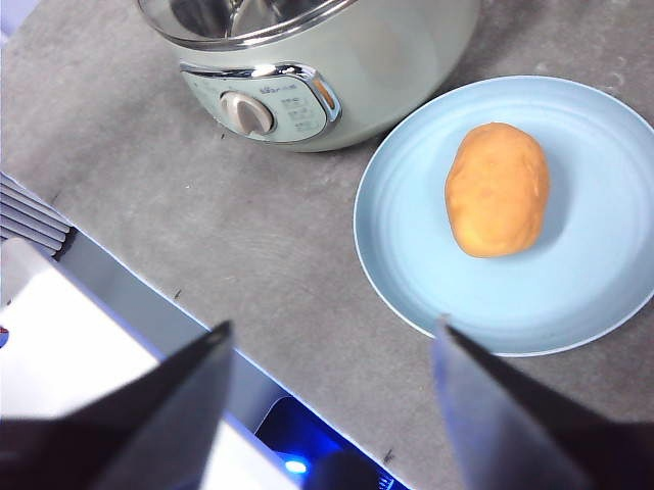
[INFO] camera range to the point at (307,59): 28.5 centimetres
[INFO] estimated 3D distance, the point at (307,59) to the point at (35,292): 35.3 centimetres
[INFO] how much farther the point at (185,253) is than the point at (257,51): 12.7 centimetres
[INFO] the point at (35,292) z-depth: 44.4 centimetres
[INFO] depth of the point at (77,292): 42.6 centimetres
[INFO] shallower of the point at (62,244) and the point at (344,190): The point at (344,190)
